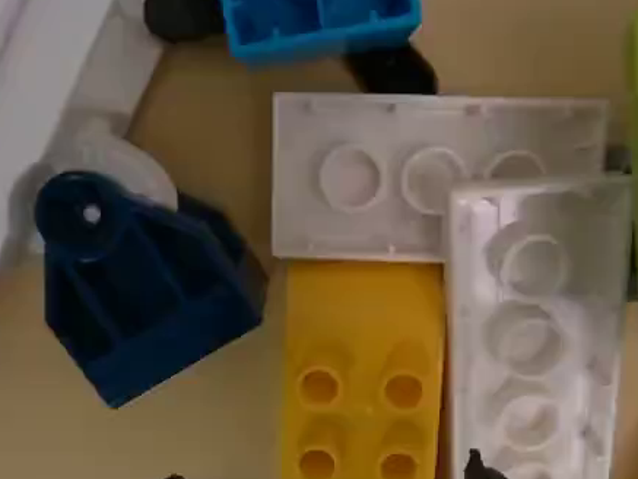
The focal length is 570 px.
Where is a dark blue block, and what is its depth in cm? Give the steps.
Pixel: (148, 297)
Edge pixels: (80, 171), (192, 362)
Size in pixels = √((192 - 80)² + (362 - 171)²) = 221 px
Actual size ≈ 3.7 cm
Depth = focal length × actual size / size in pixels = 570 × 3.7 / 221 = 9.5 cm
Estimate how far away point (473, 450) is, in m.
0.12
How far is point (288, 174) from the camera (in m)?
0.11
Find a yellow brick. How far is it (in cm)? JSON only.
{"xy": [362, 395], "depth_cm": 11.4}
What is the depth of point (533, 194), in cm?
10.4
